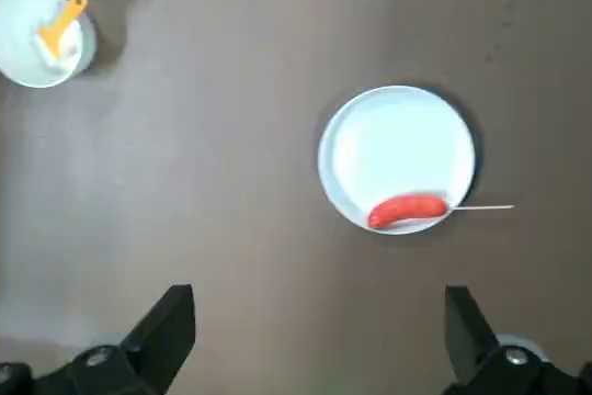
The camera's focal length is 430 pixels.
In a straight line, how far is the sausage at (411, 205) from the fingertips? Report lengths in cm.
36.5
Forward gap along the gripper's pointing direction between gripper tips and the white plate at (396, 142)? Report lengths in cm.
36.8
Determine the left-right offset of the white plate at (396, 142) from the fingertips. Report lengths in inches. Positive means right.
2.7
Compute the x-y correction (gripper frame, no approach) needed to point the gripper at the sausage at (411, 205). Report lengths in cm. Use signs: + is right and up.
8.6, -6.4
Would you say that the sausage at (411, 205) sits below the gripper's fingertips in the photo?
no
